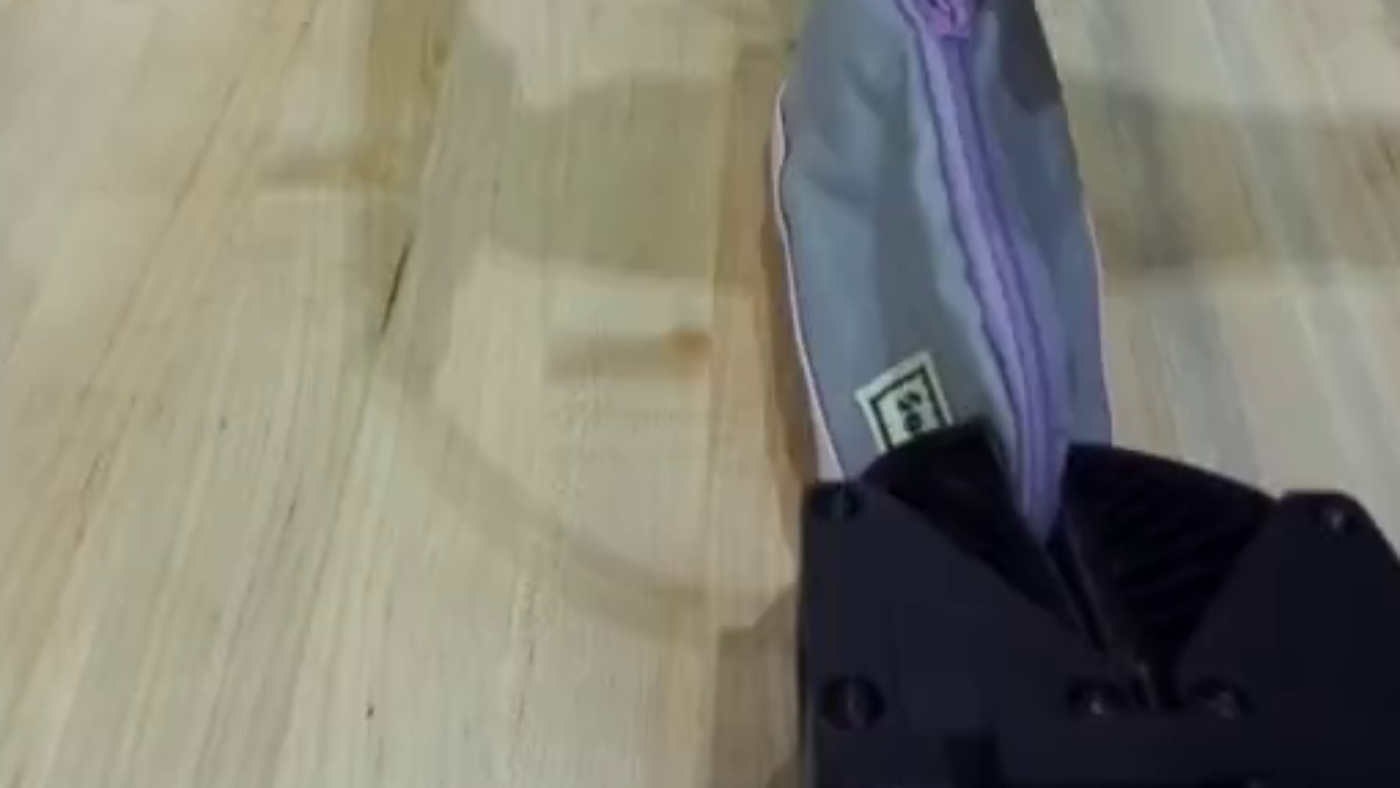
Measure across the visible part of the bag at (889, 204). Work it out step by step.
Real size ≈ 6.8 cm
Endpoints: (781, 219), (1077, 179)
Size in pixels = √((1077 − 781)² + (219 − 179)²) = 299 px
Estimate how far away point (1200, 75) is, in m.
0.37
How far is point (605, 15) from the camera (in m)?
0.35
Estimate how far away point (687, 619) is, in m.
0.25
